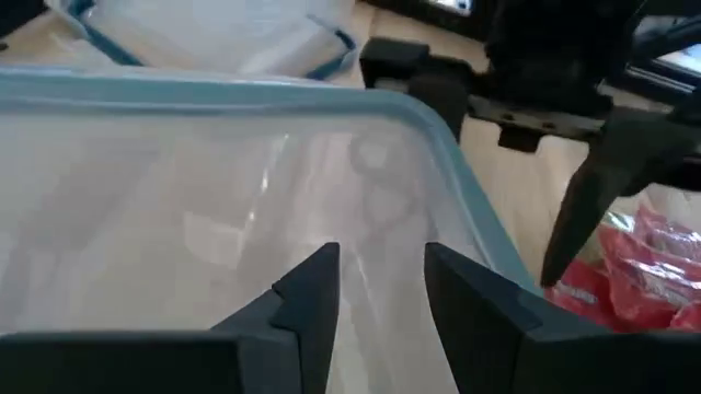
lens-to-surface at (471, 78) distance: 6.6 in
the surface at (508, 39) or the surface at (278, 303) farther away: the surface at (508, 39)
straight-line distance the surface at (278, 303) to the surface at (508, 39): 6.3 in
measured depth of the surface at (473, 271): 3.3 in
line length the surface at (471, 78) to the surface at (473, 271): 4.6 in
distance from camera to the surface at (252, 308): 2.6 in
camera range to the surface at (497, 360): 2.6 in
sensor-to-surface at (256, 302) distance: 2.7 in
